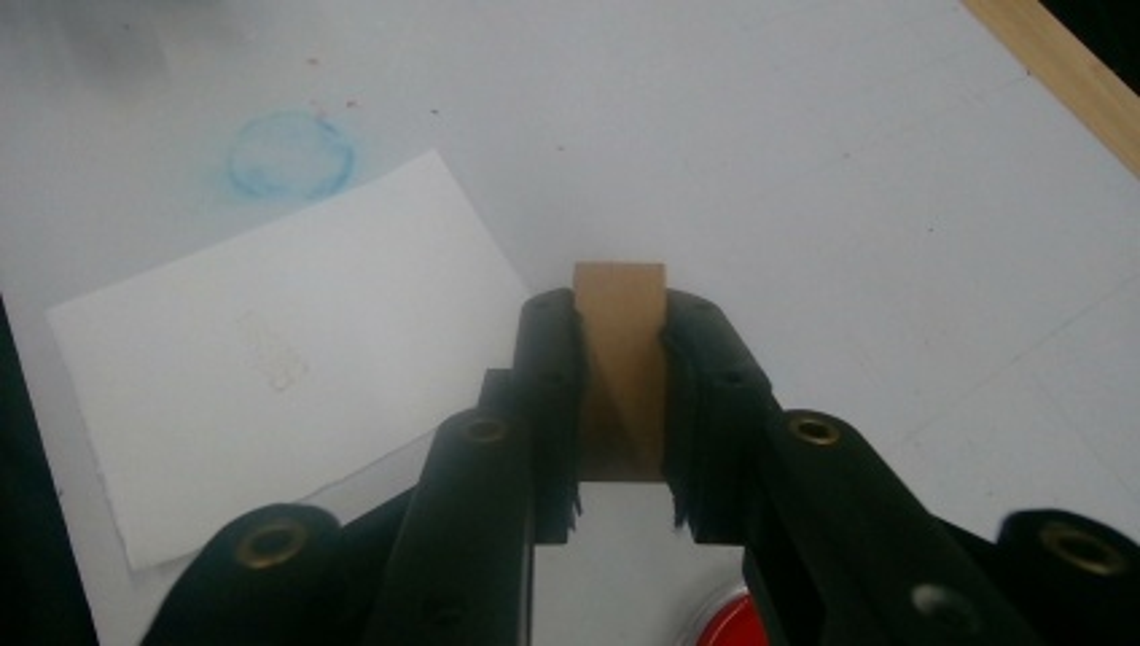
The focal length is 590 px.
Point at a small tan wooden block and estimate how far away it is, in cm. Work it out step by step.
Location: (619, 335)
Endpoints: (621, 262), (621, 480)
Apparent size = 480 - 262 = 218 px
Actual size ≈ 3.7 cm
Distance = focal length × actual size / apparent size = 590 × 3.7 / 218 = 10.0 cm
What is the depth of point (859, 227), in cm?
26.7
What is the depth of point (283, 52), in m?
0.254
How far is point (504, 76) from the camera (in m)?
0.268
